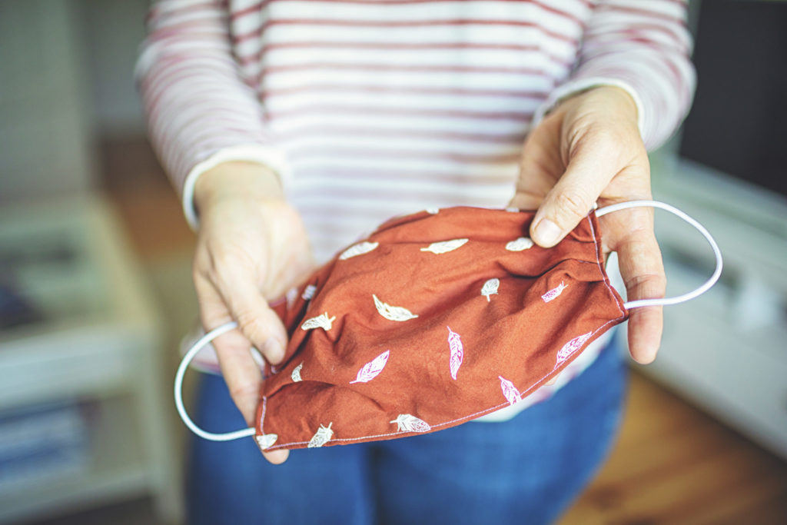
Between the white cuff located at (229, 156) and the face mask located at (435, 327), the distance is 0.184 metres.
Between the shirt cuff located at (583, 87) and pixel (193, 31), the distance is 0.280 metres.
Between pixel (568, 284) and pixel (167, 76), the distance is 0.327 metres.
The depth of the face mask located at (435, 327) is 0.502 metres.
Relative to the camera, the white cuff located at (229, 156) sits at a depth of 0.585 metres.
